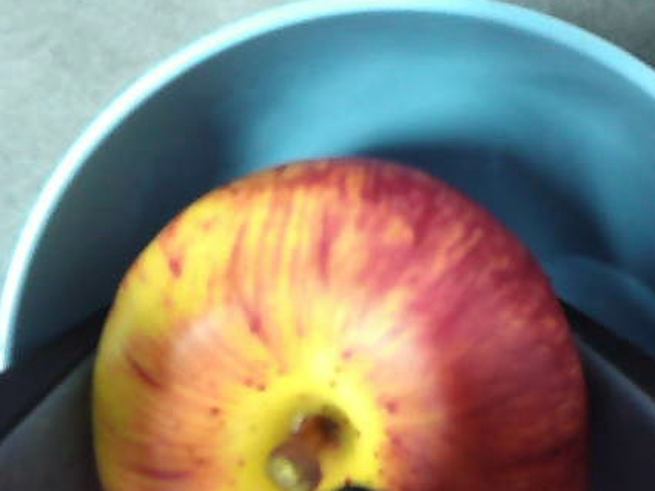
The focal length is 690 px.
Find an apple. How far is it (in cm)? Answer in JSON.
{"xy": [335, 325], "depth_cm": 8.4}
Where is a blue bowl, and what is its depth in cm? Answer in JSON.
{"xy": [646, 214], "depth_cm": 12.4}
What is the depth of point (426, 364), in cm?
8.3
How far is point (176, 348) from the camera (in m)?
0.087
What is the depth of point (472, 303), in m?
0.086
